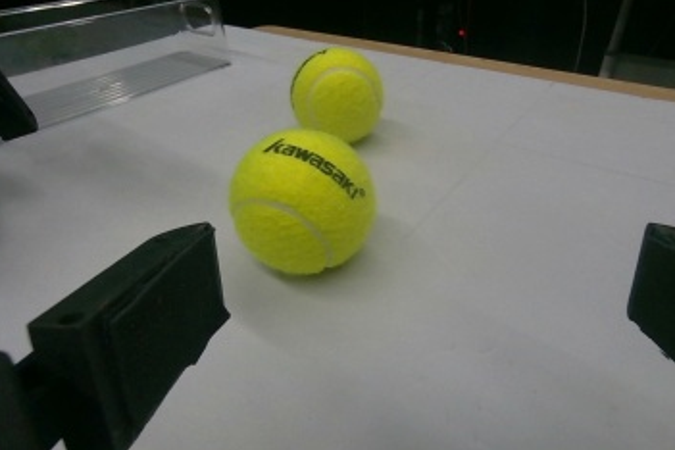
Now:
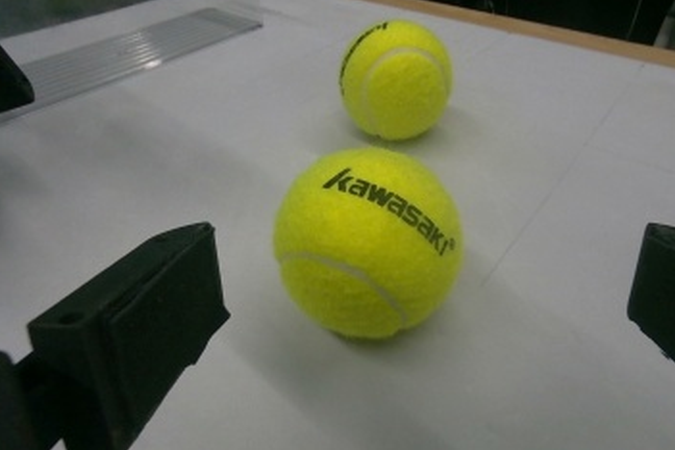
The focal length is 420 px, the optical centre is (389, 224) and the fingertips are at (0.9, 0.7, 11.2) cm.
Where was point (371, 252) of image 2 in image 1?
[298, 193]
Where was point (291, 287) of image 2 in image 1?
[241, 230]
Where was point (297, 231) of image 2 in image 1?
[244, 184]
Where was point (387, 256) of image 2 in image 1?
[309, 195]
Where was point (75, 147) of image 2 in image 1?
[62, 162]
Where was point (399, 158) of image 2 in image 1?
[321, 133]
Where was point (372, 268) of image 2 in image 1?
[298, 205]
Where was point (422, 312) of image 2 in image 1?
[341, 245]
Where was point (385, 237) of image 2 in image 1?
[307, 182]
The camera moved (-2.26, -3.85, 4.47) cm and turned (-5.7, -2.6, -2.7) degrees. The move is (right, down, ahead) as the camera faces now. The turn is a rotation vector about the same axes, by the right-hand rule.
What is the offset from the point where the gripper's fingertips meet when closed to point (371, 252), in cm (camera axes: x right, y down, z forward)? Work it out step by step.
In image 1: (298, 193)
Lens distortion: small
Corrected for the turn = (298, 193) rotated by (5.7, 2.6, 2.7) degrees = (319, 147)
Parallax in y = 147 - 252 = -105 px
Pixels from centre = 147 - 224 = -77 px
Depth = (focal length * move down - pixels from centre * move ahead) / parallax = (420 * (-3.85) - (-77) * 4.47) / (-105) = (-1617 - (-344.19)) / (-105) = -1272.81 / (-105) = 12.1 cm
Right of the camera = (x - centre x) * depth / focal length = (371 - 389) * 12.1 / 420 = -0.5 cm
Down from the camera = (y - centre y) * depth / focal length = (252 - 224) * 12.1 / 420 = 0.8 cm
Offset = (right, down, depth) - fingertips = (-0.5, 0.8, 12.1) - (0.9, 0.7, 11.2) = (-1.4, 0.1, 0.9) cm
Between the fingers? maybe
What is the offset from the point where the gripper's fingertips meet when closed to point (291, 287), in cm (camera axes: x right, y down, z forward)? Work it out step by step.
In image 1: (241, 230)
Lens distortion: small
Corrected for the turn = (241, 230) rotated by (5.7, 2.6, 2.7) degrees = (262, 182)
Parallax in y = 182 - 287 = -105 px
Pixels from centre = 182 - 224 = -42 px
Depth = (focal length * move down - pixels from centre * move ahead) / parallax = (420 * (-3.85) - (-42) * 4.47) / (-105) = (-1617 - (-187.74)) / (-105) = -1429.26 / (-105) = 13.6 cm
Right of the camera = (x - centre x) * depth / focal length = (291 - 389) * 13.6 / 420 = -3.2 cm
Down from the camera = (y - centre y) * depth / focal length = (287 - 224) * 13.6 / 420 = 2.0 cm
Offset = (right, down, depth) - fingertips = (-3.2, 2.0, 13.6) - (0.9, 0.7, 11.2) = (-4.1, 1.3, 2.4) cm
Between the fingers? no
